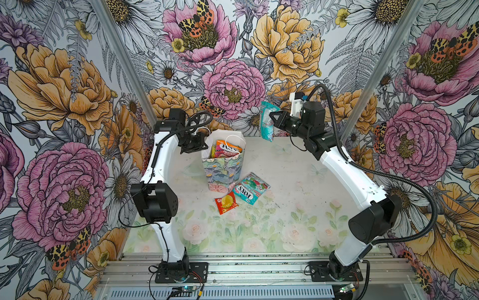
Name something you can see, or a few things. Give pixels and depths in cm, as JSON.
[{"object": "small red lemon sachet", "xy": [224, 204], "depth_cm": 93.9}, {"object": "green red Fox's packet", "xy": [250, 189], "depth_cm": 96.8}]
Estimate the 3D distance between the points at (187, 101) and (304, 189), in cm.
80.9
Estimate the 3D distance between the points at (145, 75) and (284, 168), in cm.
87.9
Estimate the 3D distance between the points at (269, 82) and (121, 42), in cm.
69.6
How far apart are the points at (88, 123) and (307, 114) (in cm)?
76.4
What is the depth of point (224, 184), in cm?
94.3
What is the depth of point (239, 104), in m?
1.09
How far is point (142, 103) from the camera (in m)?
1.03
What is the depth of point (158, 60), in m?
0.90
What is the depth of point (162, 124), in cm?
61.6
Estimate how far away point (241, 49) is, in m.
0.87
